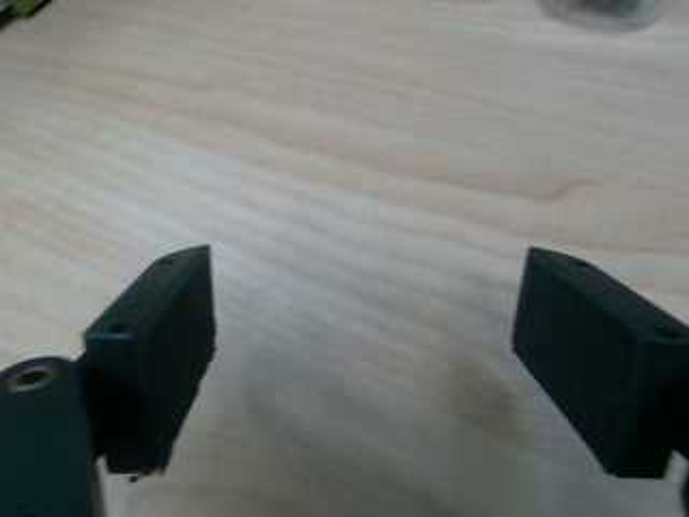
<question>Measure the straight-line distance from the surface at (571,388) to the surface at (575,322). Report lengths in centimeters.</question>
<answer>1.2 centimeters.</answer>
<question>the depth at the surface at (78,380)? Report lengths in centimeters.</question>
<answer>6.1 centimeters.</answer>
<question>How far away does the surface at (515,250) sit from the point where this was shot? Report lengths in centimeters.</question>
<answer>13.4 centimeters.</answer>
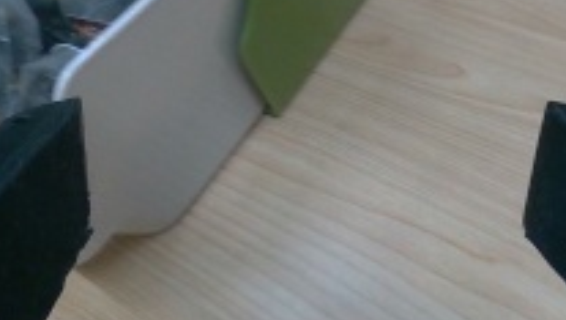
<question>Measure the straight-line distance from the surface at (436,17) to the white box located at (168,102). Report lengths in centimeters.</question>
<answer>19.2 centimeters.</answer>
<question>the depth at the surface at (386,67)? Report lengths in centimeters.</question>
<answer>30.8 centimeters.</answer>
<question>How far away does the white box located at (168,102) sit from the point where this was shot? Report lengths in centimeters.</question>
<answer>19.7 centimeters.</answer>
